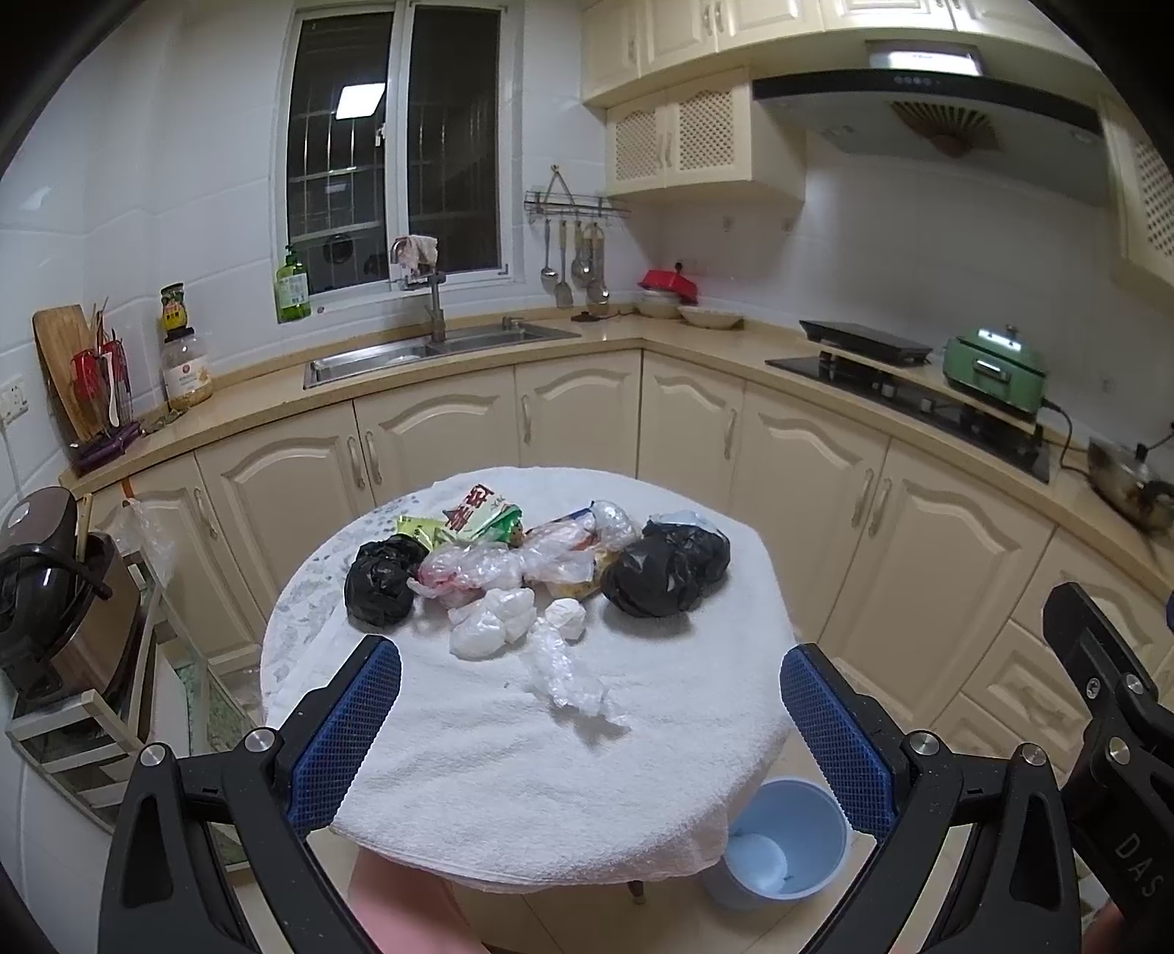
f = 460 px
Determine the 3D coordinates of the trash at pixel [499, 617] in the camera frame, defined as x right, y down, z forward, and express them in inches.
=> -3.3, 3.8, 16.7
